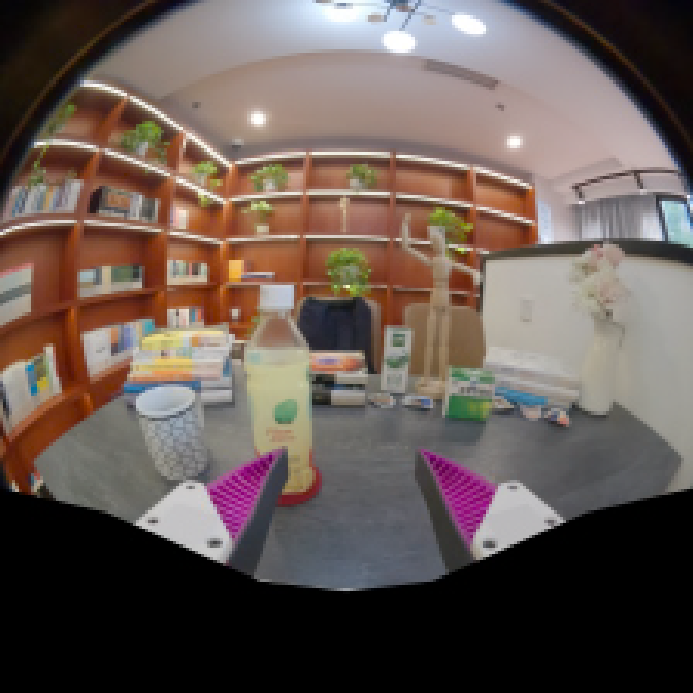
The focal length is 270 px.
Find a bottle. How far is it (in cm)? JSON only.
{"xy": [276, 357], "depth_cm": 21.3}
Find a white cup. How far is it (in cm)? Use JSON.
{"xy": [171, 419], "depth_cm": 22.8}
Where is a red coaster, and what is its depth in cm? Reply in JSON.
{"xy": [310, 493], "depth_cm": 25.7}
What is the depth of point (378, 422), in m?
0.428
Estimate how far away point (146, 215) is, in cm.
128.0
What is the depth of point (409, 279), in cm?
247.1
